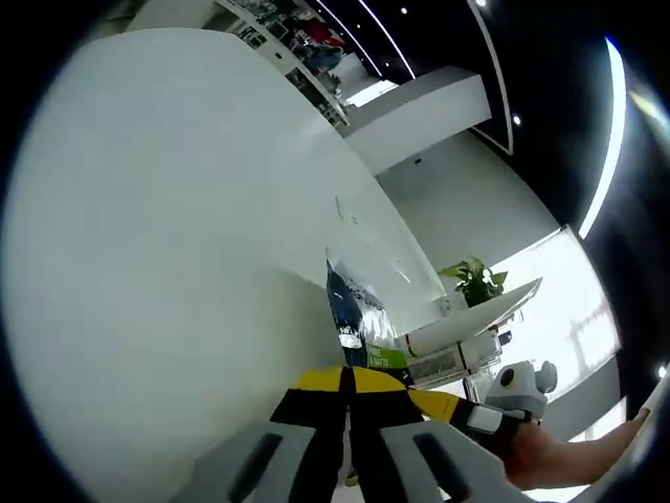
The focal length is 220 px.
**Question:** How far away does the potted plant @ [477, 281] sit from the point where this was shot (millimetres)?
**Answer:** Around 899 mm.

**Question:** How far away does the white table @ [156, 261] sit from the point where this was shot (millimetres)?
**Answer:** Around 76 mm.

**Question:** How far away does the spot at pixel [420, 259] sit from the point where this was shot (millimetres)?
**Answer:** Around 1038 mm.

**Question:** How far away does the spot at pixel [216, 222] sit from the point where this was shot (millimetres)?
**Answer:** Around 119 mm.

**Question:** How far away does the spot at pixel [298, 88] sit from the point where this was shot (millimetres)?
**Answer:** Around 2105 mm.

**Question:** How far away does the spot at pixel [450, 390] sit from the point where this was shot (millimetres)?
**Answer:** Around 460 mm.

